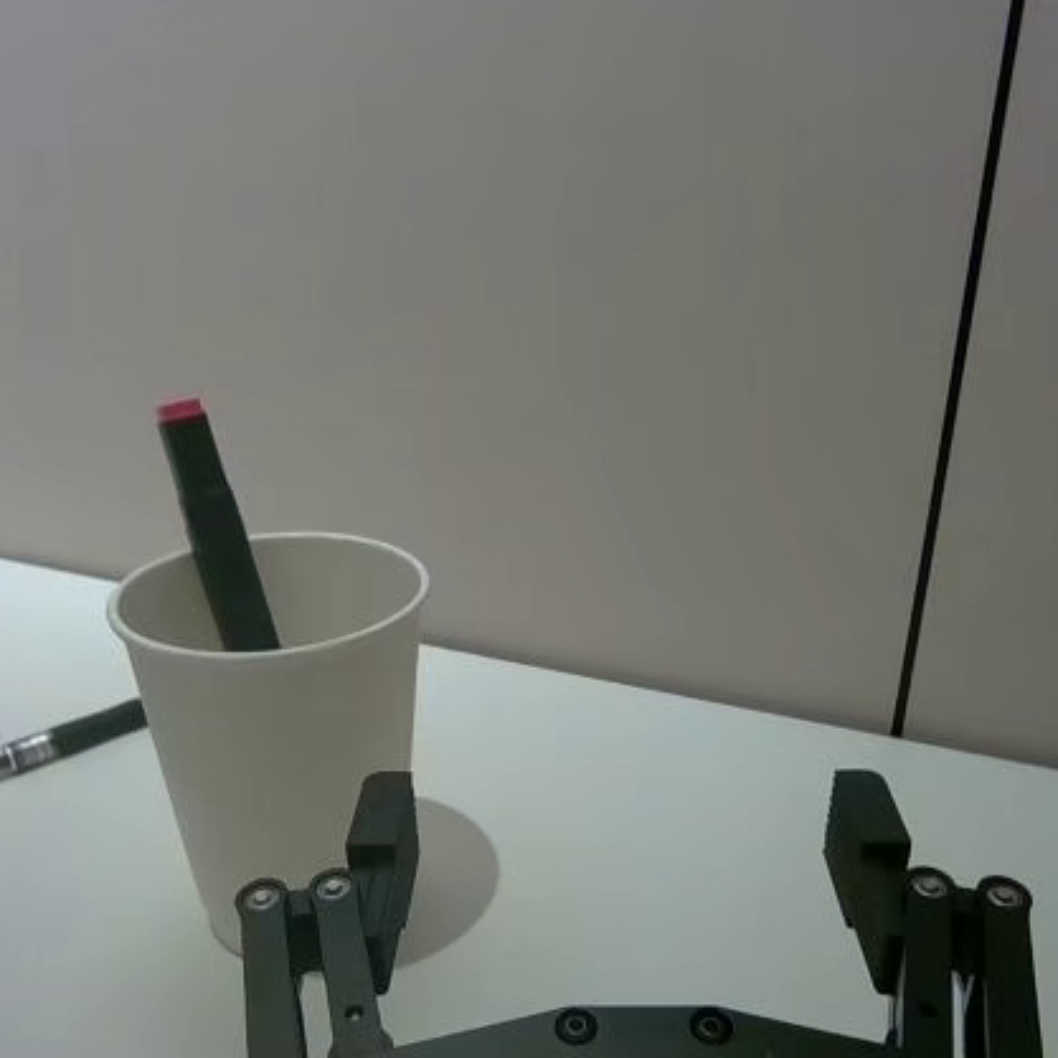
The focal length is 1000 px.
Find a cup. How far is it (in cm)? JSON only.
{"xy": [270, 737], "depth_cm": 25.5}
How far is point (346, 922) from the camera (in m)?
0.14
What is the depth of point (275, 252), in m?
0.46
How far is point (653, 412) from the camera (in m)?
0.42
